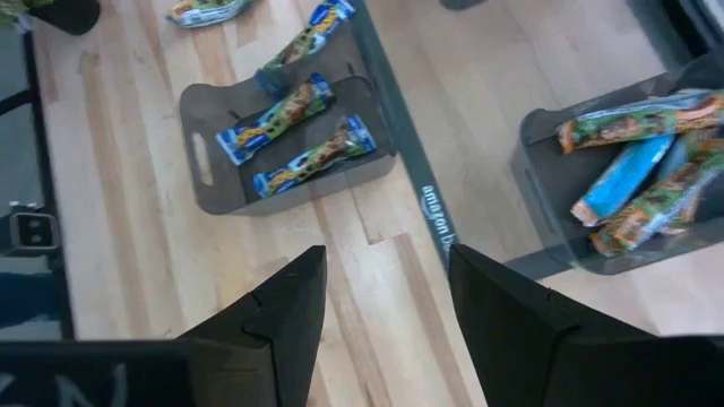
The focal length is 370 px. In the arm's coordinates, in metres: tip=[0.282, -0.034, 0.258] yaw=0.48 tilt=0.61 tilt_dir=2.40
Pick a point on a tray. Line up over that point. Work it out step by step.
Tray: pixel (557, 175)
Where the gripper would land: (434, 272)
Error right in the image ≈ 0.120 m
Error up in the image ≈ 0.091 m
Image right, in the arm's axes = (cos(yaw), sin(yaw)) = (cos(0.48), sin(0.48)) = (0.887, 0.462)
Image up, in the arm's axes = (-sin(yaw), cos(yaw)) = (-0.462, 0.887)
Move = error right × image right + error up × image up = 0.120 × (0.887, 0.462) + 0.091 × (-0.462, 0.887) = (0.064, 0.136) m
Target = tip + move = (0.282, -0.034) + (0.064, 0.136) = (0.346, 0.102) m
Distance to move = √(0.064² + 0.136²) = 0.150 m
Lined up before moving (within 0.02 m)? 0.150 ≥ 0.02, so no
